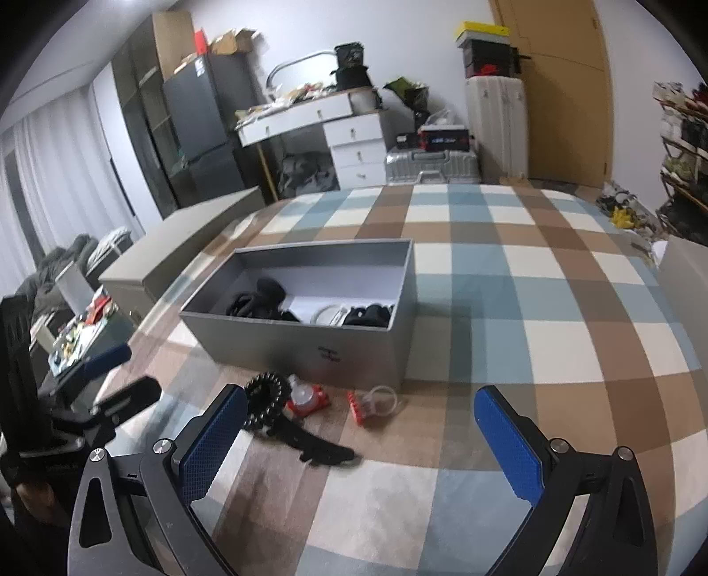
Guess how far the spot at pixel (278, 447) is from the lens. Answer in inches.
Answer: The spot at pixel (278, 447) appears at a camera distance of 6.4 in.
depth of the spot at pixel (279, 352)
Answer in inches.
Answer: Seen from the camera, the spot at pixel (279, 352) lies at a depth of 7.1 in.
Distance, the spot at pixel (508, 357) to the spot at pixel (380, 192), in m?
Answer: The distance separating the spot at pixel (508, 357) and the spot at pixel (380, 192) is roughly 0.411 m.
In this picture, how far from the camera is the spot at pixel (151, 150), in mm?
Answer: The spot at pixel (151, 150) lies at roughly 1604 mm from the camera.
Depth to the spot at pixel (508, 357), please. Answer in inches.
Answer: The distance between the lens and the spot at pixel (508, 357) is 7.1 in.
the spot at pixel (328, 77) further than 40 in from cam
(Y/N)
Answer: Y
